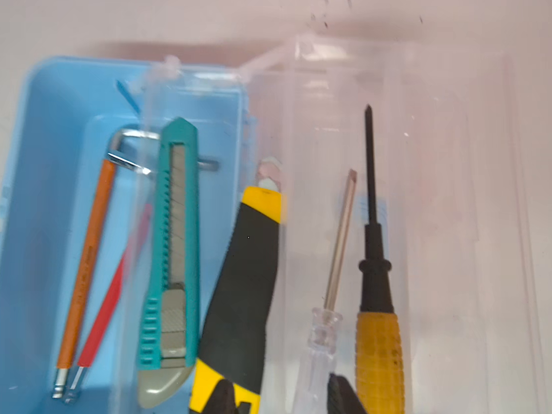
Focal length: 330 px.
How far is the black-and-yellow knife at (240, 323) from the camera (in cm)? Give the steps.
Physical size ~ 3.5 cm
Edge pixels: (205, 318), (265, 327)
Size in the image = sqrt((265 - 205)**2 + (327 - 318)**2) = 61 px
Depth = focal length * physical size / size in the image = 330 * 3.5 / 61 = 18.9 cm
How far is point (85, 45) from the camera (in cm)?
31.7
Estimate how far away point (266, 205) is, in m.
0.20
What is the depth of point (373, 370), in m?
0.15
